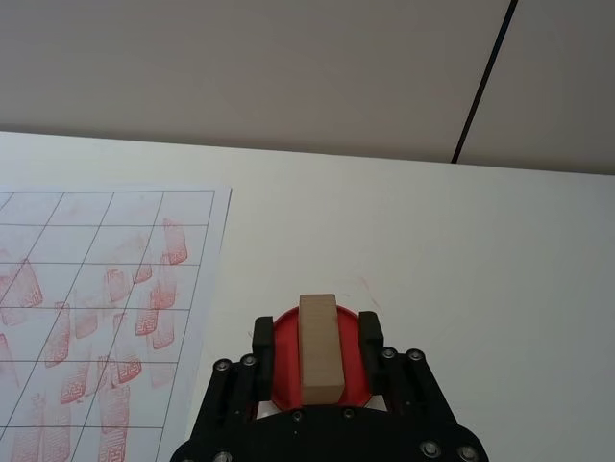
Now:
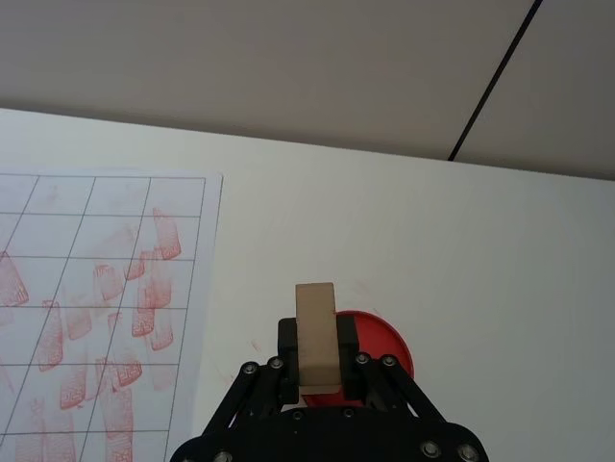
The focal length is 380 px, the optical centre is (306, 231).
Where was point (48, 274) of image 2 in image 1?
[63, 278]
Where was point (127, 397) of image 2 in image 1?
[125, 393]
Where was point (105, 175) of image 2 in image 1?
[122, 191]
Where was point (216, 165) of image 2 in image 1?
[225, 180]
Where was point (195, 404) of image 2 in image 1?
[191, 402]
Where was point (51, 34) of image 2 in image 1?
[82, 69]
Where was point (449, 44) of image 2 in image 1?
[436, 52]
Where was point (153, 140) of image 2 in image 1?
[168, 160]
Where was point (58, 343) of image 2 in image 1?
[65, 341]
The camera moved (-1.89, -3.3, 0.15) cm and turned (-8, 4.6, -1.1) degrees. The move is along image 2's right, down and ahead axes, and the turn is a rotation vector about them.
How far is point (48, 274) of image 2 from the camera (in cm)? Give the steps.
In image 1: (63, 278)
Lens distortion: small
Without the rotation = (63, 278) rotated by (8, -4.6, 1.1) degrees = (19, 221)
Shift in y = 221 - 274 = -53 px
Pixels from centre = 221 - 231 = -10 px
Depth = (focal length * move down - pixels from centre * move ahead) / shift = (380 * (-3.3) - (-10) * 0.15) / (-53) = (-1254 - (-1.5)) / (-53) = -1252.5 / (-53) = 23.6 cm
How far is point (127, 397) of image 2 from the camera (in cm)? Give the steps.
In image 1: (125, 393)
Lens distortion: small
Without the rotation = (125, 393) rotated by (8, -4.6, 1.1) degrees = (93, 335)
Shift in y = 335 - 397 = -62 px
Pixels from centre = 335 - 231 = 104 px
Depth = (focal length * move down - pixels from centre * move ahead) / shift = (380 * (-3.3) - 104 * 0.15) / (-62) = (-1254 - 15.6) / (-62) = -1269.6 / (-62) = 20.5 cm
